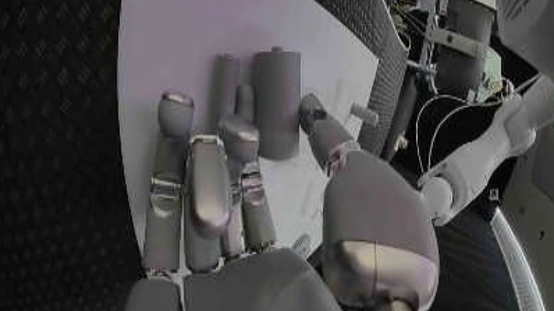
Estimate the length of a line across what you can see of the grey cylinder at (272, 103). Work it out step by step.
Actual size: about 3.0 cm
Edges: (255, 103), (298, 103)
Apparent size = 298 - 255 = 43 px
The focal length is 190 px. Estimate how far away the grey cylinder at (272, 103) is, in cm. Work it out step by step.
Distance = focal length * actual size / apparent size = 190 * 3.0 / 43 = 13.3 cm
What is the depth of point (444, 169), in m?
0.35
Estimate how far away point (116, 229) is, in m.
0.10
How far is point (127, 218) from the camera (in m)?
0.10
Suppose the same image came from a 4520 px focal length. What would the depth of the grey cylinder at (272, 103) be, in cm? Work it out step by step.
Distance = focal length * actual size / apparent size = 4520 * 3.0 / 43 = 315.3 cm
